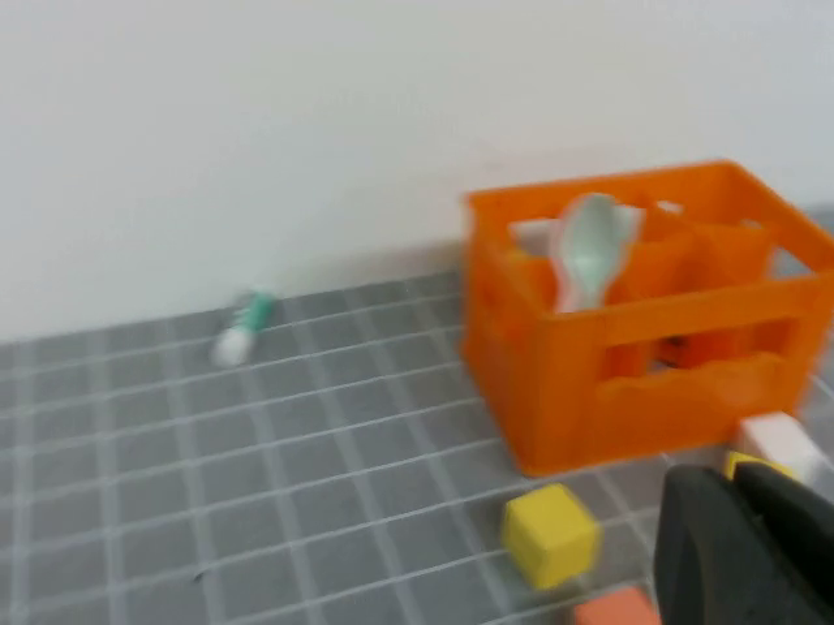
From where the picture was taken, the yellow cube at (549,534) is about 16.1 inches away.
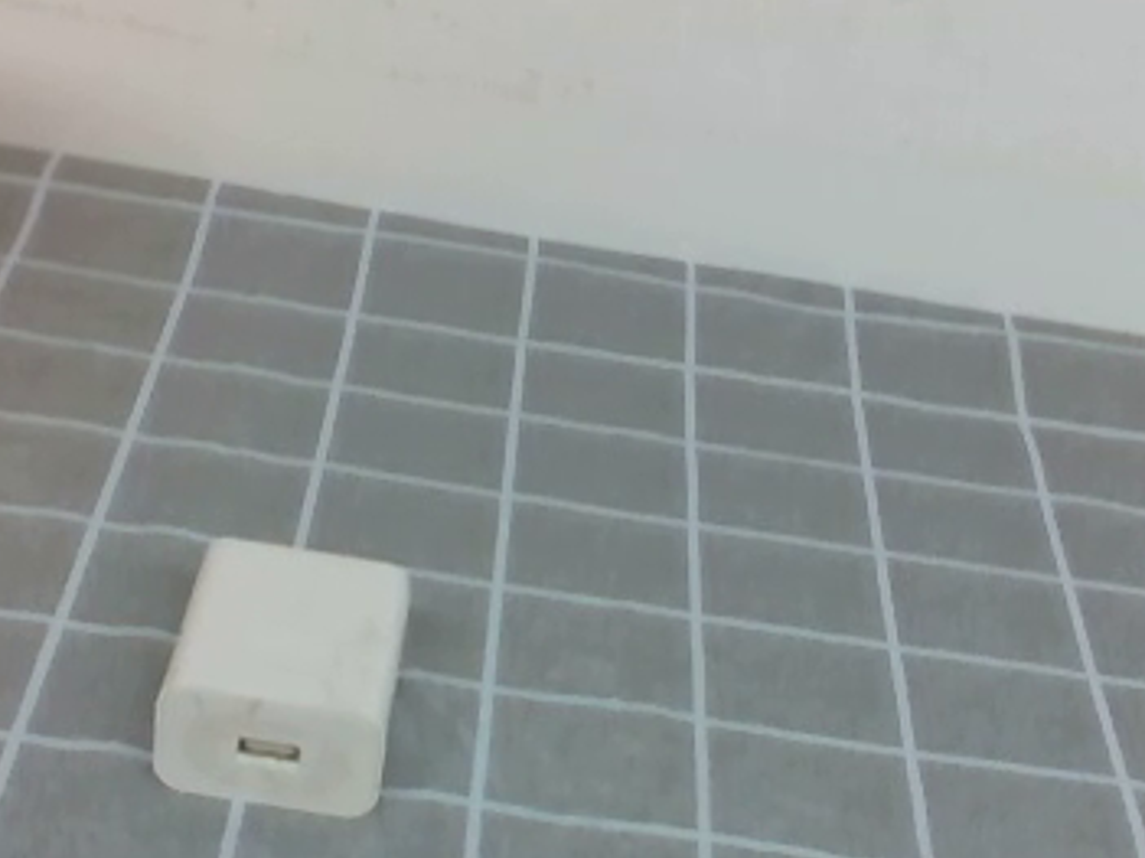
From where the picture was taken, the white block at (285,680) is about 15.3 inches away.
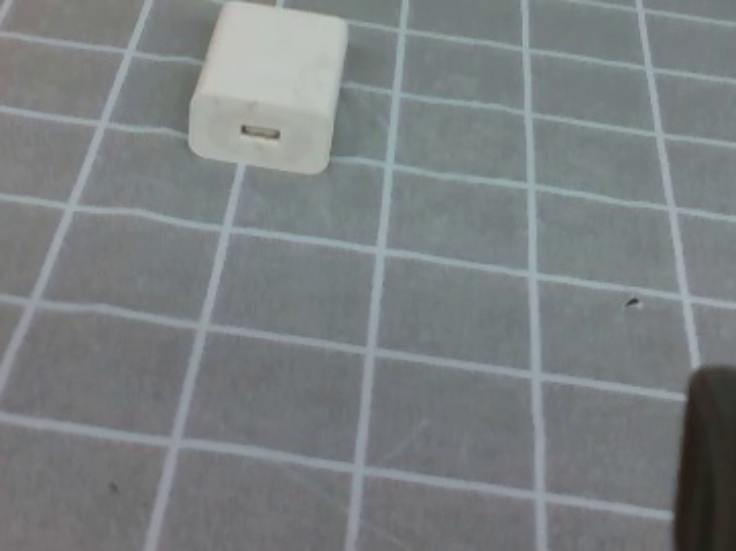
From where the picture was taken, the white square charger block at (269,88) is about 15.4 inches away.
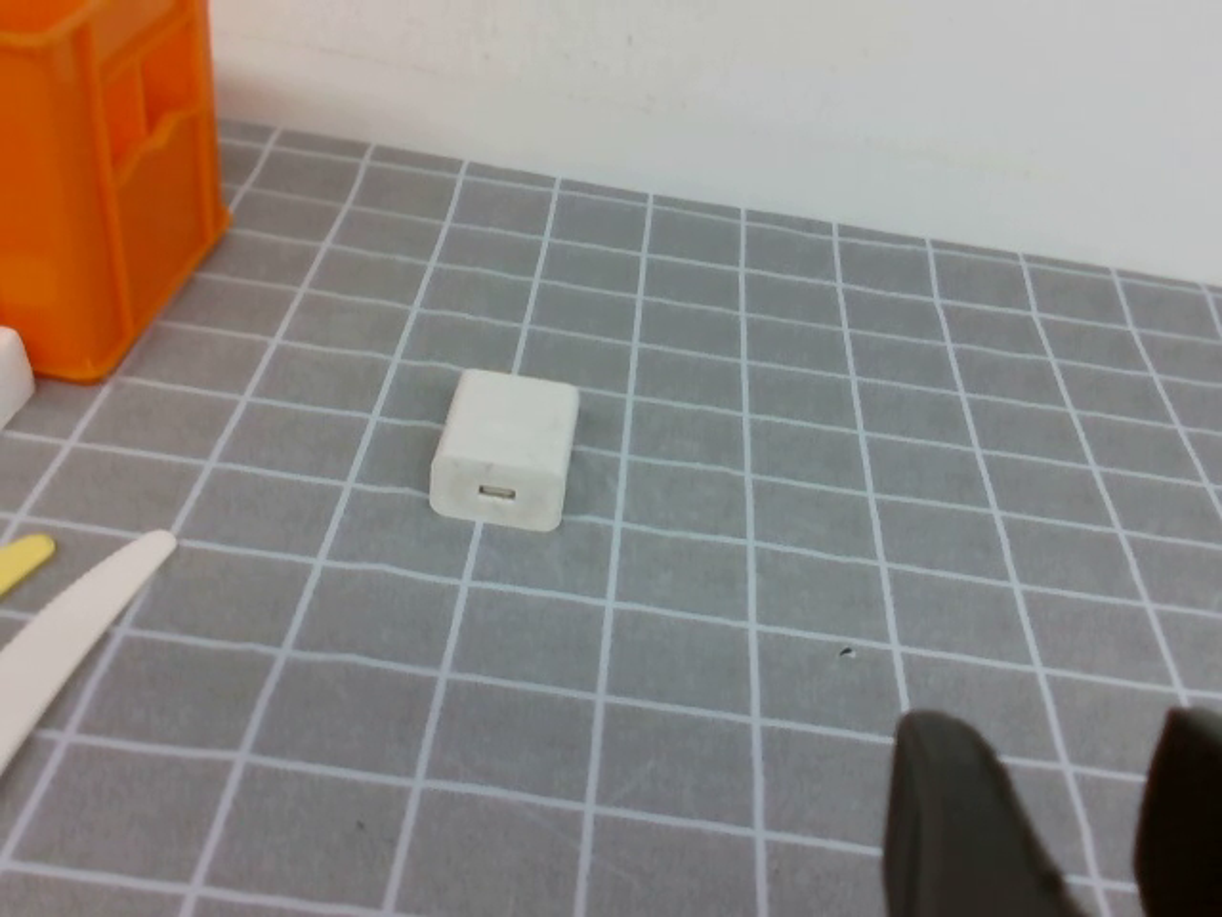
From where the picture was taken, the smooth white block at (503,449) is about 15.4 inches away.
